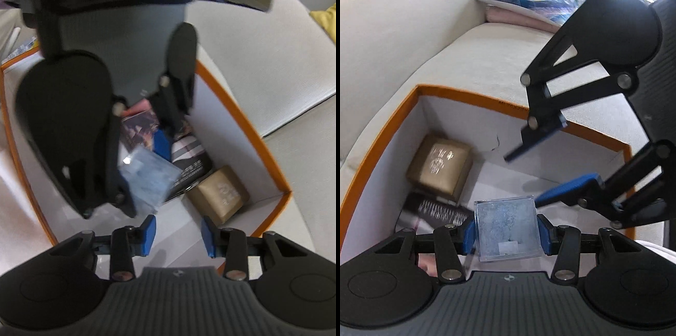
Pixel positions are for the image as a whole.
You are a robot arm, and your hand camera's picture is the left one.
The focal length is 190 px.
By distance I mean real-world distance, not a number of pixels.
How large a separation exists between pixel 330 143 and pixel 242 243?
338mm

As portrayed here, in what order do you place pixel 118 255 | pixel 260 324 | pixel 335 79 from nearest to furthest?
pixel 260 324 → pixel 118 255 → pixel 335 79

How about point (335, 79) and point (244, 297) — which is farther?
point (335, 79)

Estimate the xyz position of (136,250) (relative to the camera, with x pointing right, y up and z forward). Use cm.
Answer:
(-1.8, -4.5, 9.7)

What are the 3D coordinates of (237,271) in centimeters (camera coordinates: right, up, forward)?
(2.4, -3.6, 5.7)

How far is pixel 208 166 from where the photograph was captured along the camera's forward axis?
0.877 ft

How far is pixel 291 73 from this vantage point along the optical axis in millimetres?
306

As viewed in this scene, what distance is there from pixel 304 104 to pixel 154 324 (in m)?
0.410

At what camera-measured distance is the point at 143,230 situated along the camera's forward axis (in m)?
0.106

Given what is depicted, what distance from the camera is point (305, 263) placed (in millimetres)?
50

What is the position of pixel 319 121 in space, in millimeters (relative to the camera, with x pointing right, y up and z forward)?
(286, 95, 277)

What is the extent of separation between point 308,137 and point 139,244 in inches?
14.42

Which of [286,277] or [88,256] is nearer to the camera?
[286,277]

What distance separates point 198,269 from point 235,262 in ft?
0.051

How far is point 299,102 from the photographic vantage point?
0.304 metres

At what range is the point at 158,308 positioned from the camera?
0.041 metres

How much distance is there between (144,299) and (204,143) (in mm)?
249

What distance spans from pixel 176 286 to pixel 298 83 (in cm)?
41.7

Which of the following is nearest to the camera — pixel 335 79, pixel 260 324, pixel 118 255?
pixel 260 324

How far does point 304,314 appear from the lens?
1.19 inches

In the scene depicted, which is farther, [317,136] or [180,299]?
[317,136]

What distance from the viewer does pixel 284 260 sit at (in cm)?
5.6

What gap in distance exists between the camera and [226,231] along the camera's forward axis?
97 millimetres
